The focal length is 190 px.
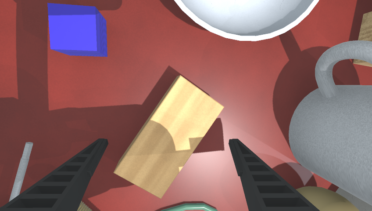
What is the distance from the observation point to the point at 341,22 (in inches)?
6.09

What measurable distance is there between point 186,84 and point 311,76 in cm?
11.0

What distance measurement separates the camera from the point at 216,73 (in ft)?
0.468

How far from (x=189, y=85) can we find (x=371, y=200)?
123mm

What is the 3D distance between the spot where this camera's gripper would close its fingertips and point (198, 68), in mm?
57

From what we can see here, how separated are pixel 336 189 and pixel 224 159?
115mm

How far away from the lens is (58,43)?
102 millimetres

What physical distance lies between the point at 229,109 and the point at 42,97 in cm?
13.2

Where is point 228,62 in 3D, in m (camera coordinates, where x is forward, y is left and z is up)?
(0.143, -0.033, 0.033)

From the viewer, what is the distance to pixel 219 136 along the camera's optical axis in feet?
0.489

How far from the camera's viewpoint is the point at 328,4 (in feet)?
0.495

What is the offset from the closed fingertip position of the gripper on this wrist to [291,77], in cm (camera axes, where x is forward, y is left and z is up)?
(2.1, -9.8, 4.7)

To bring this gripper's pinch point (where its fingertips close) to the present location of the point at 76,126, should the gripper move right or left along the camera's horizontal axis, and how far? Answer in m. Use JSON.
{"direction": "left", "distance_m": 0.064}

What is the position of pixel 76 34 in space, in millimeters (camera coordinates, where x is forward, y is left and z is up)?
(103, 60, 39)

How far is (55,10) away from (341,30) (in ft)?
0.674

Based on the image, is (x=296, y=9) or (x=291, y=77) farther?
(x=291, y=77)

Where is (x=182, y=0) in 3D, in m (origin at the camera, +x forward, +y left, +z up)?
(0.115, 0.002, 0.064)

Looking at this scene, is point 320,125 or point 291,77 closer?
point 320,125

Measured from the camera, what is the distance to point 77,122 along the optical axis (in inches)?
5.14

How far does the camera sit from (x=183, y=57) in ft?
0.450

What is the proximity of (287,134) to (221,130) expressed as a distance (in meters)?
0.060

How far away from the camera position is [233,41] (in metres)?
0.142

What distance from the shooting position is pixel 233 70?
14.4 cm

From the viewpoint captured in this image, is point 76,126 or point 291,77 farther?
point 291,77
